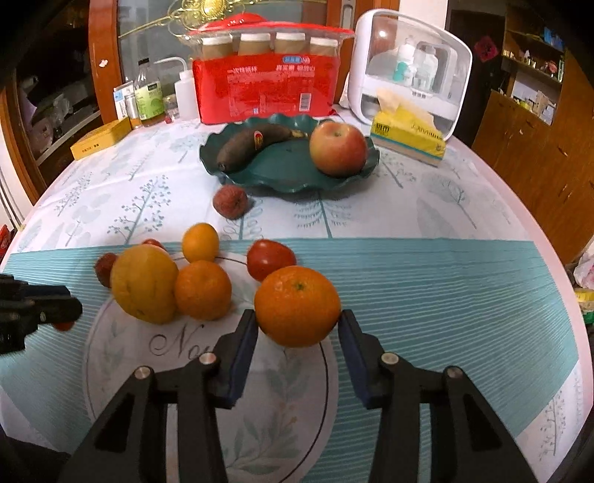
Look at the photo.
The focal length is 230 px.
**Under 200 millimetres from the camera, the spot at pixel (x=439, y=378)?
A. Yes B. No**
A. Yes

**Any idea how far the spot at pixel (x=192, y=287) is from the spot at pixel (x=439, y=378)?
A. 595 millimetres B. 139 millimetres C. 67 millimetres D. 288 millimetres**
B. 139 millimetres

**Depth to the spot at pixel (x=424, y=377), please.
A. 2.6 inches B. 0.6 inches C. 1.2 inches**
A. 2.6 inches

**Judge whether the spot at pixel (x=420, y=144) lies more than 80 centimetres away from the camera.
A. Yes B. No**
B. No

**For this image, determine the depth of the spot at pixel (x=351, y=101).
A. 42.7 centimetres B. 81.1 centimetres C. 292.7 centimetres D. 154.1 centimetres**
A. 42.7 centimetres

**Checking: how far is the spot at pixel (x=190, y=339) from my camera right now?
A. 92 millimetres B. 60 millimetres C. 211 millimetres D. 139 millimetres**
D. 139 millimetres

